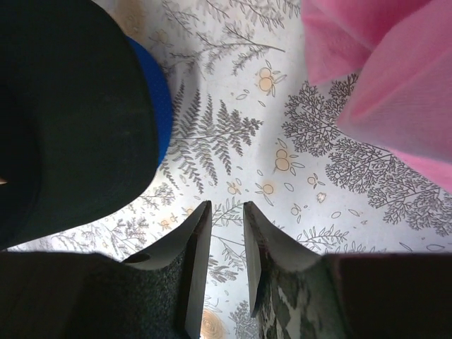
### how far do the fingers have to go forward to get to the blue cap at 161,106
112 mm

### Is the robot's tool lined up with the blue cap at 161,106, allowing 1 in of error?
no

